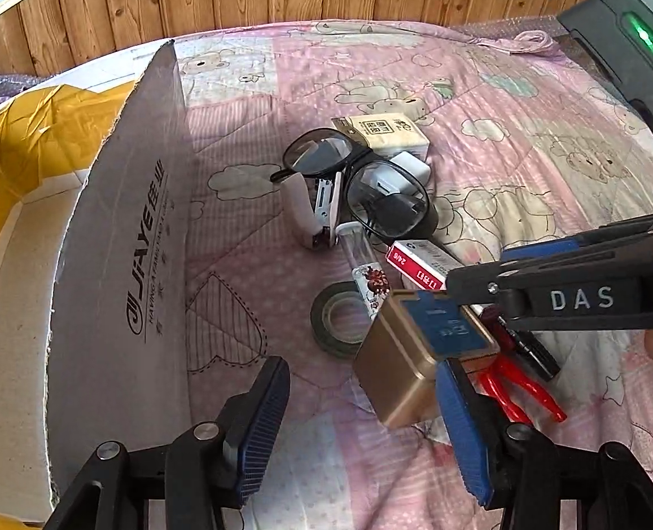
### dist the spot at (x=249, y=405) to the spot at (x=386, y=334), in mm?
About 83 millimeters.

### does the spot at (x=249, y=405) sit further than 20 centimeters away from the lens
No.

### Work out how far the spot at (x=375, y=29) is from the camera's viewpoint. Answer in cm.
About 50 centimeters.

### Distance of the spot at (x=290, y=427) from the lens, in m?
About 0.17 meters.

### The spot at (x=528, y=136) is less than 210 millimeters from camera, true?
No.

